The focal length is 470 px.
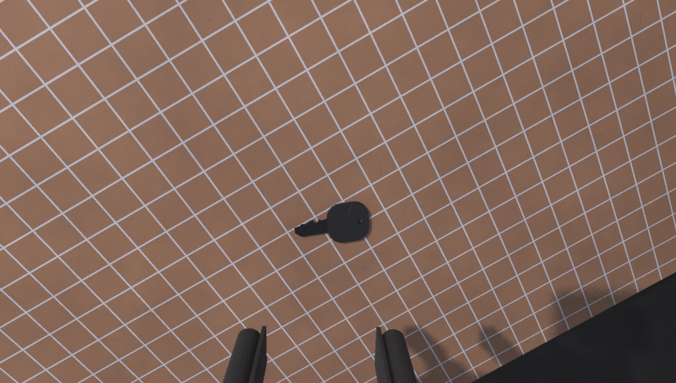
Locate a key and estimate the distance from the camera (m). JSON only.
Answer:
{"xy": [339, 223], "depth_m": 0.267}

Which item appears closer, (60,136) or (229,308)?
(60,136)

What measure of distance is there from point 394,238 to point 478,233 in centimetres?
5.4

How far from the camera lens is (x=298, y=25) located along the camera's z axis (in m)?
0.226

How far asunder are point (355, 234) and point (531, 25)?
146 mm

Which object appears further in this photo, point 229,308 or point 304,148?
point 229,308

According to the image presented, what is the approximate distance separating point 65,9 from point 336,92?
0.127 m

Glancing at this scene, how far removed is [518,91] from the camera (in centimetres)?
25.8

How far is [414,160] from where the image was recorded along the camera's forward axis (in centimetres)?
26.3

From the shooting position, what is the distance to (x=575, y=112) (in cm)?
26.8

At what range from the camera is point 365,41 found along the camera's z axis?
0.767 feet

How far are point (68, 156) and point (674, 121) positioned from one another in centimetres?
33.8

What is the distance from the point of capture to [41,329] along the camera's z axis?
10.39 inches

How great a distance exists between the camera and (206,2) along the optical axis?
216mm

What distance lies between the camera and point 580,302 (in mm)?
324

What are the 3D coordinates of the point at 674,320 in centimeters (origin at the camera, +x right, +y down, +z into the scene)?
(47.3, 18.1, 66.0)

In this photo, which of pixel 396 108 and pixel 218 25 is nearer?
pixel 218 25

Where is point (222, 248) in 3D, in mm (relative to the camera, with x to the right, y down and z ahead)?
(-65, 32, 264)
